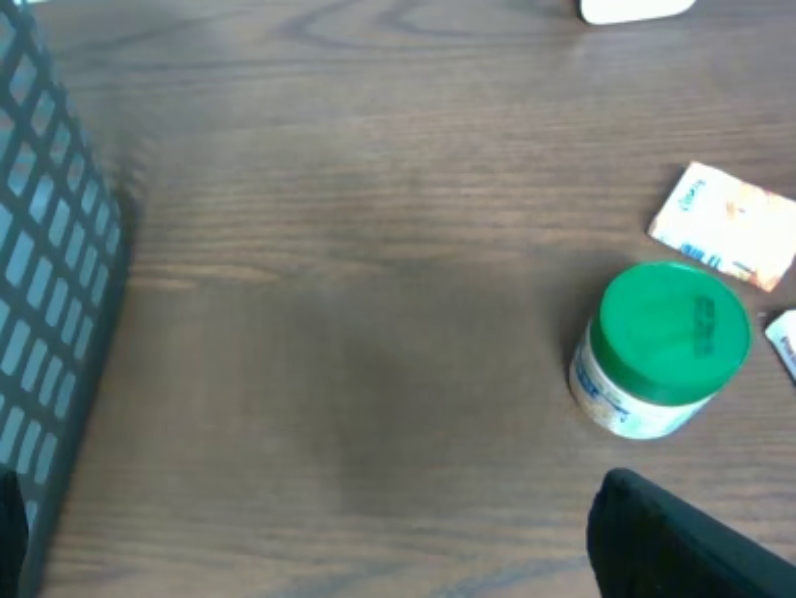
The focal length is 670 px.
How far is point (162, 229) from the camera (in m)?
0.491
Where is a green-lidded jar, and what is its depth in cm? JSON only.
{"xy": [662, 350], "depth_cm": 30.4}
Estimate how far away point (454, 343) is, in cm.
40.9
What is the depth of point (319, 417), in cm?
40.0
